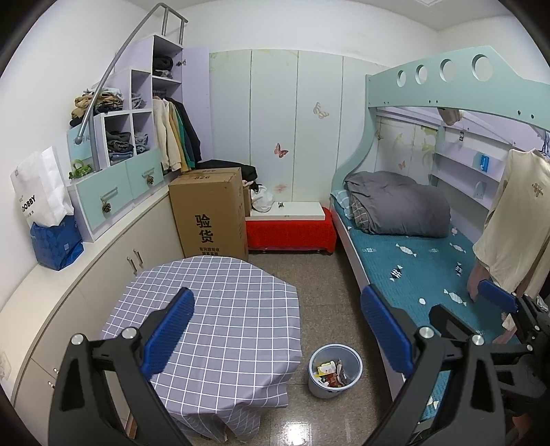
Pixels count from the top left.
Can you tell how far the spot at (244,304) is from the camera? Use m. Digits only.
Answer:
0.58
Can you tell how far the spot at (283,360) is from the camera? Use m. Digits only.
Answer:
0.42
Let me know the depth of the spot at (436,126). Use m. Digits only.
Answer:
1.52
I'd like the distance from the camera to the spot at (390,282). Use m. Digits only.
Answer:
1.00
From the camera's point of view, which is nearer: the spot at (363,205) or the spot at (256,153)?
Answer:
spot at (363,205)
Work out how far the spot at (359,135) is from the camera's viewpoint. Use m. Digits only.
Answer:
1.69
